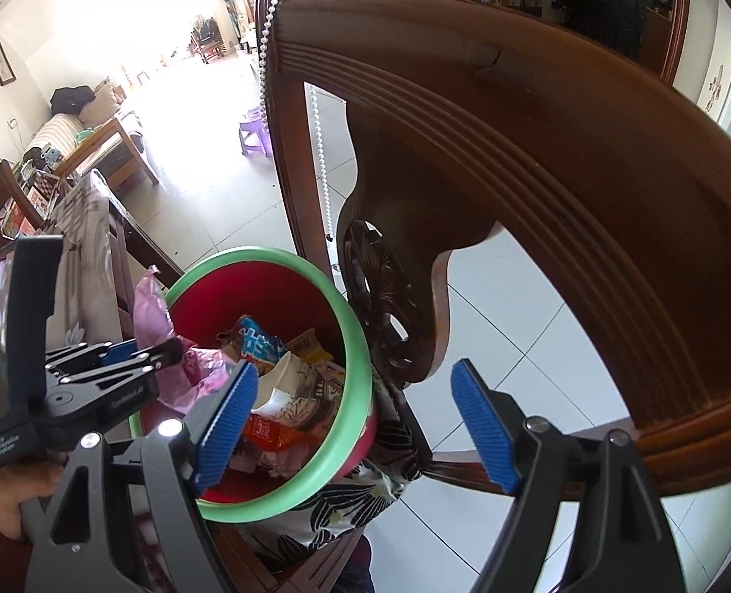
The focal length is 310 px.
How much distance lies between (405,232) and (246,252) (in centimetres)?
16.4

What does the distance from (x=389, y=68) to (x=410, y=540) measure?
39.58 inches

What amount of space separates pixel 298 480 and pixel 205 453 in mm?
128

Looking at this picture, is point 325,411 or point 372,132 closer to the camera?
point 372,132

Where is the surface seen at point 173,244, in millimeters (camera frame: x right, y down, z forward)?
(-963, -251, 1326)

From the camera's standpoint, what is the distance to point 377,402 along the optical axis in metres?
0.395

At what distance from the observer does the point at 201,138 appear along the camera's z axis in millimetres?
1837

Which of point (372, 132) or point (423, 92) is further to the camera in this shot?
point (372, 132)

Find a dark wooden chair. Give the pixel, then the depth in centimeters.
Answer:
[533,168], 8.9 centimeters

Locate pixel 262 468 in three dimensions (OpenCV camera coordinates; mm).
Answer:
(-118, 202, 308)

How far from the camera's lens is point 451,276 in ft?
3.591

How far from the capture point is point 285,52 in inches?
7.69

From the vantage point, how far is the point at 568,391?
833 millimetres

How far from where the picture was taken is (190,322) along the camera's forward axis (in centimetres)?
30.6

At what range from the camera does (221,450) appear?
7.7 centimetres

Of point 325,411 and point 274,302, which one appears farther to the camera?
point 274,302

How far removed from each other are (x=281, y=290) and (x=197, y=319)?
0.356ft

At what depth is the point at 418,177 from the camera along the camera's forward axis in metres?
0.159
